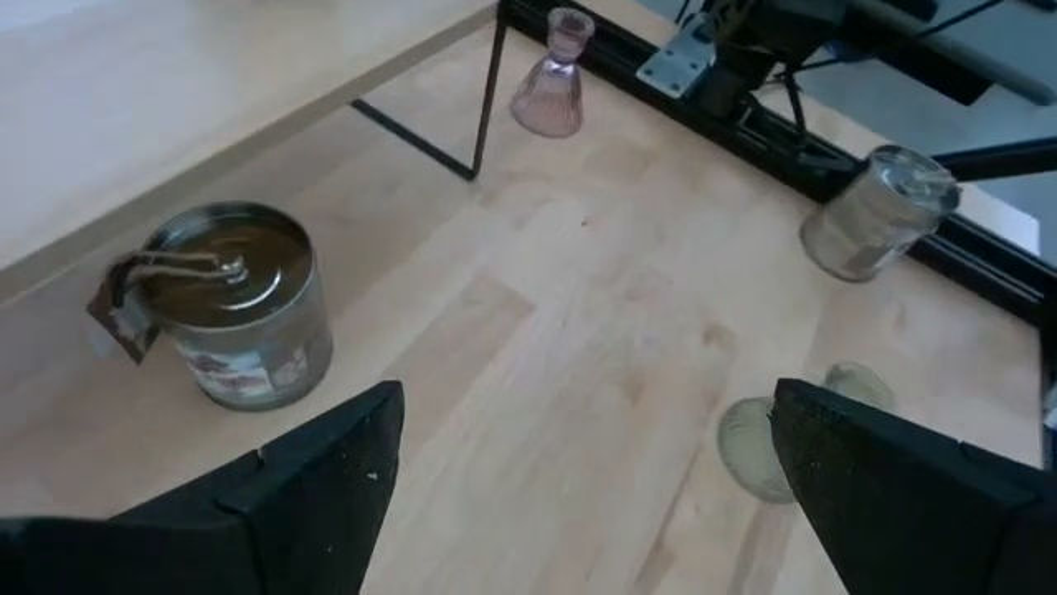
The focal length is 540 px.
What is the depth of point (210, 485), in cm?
6.6
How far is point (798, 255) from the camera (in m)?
0.470
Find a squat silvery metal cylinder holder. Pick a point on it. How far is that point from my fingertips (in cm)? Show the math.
Where the fingertips would meet: pixel (582, 397), depth ≈ 11.0 cm
Squat silvery metal cylinder holder: pixel (243, 321), depth ≈ 23.5 cm
Forward = object depth − fingertip depth = 23.5 − 11.0 = 12.5 cm
Right of the fingertips ≈ -13.8 cm
Down from the fingertips ≈ -1.1 cm
Distance = √(forward² + right² + down²) = √(12.5² + (-13.8)² + (-1.1)²) = 18.7 cm
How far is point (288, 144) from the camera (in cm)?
41.4
